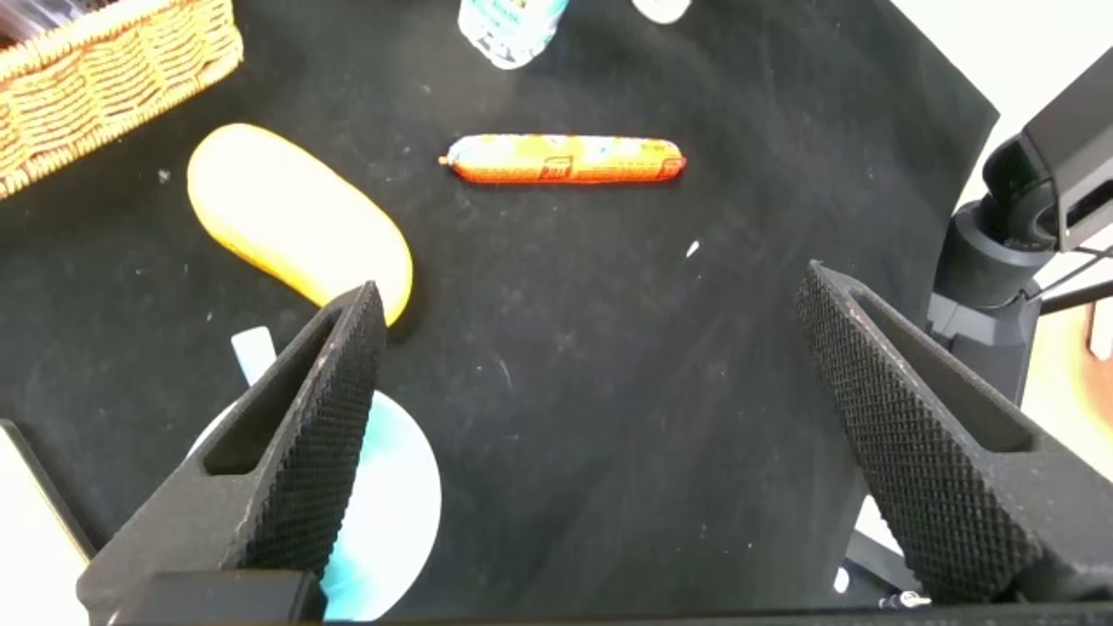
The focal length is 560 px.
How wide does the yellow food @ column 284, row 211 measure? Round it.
Close to 6 cm.
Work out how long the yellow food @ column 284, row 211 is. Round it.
It comes to about 11 cm.
